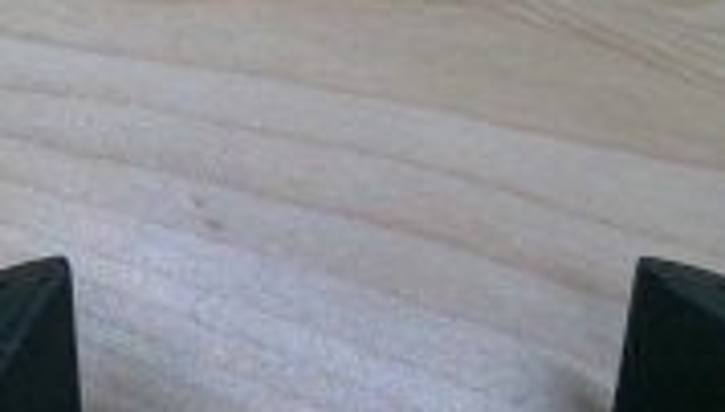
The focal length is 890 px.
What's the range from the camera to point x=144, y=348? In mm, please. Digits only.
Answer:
107
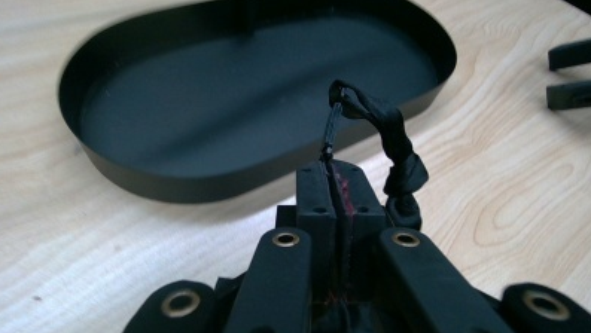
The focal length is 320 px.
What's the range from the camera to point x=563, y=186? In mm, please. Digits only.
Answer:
240
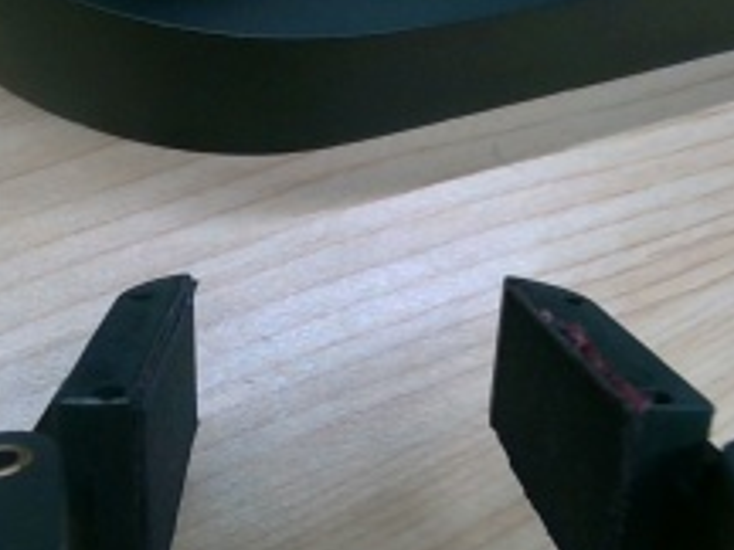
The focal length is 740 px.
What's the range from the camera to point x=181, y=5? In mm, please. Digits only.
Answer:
163
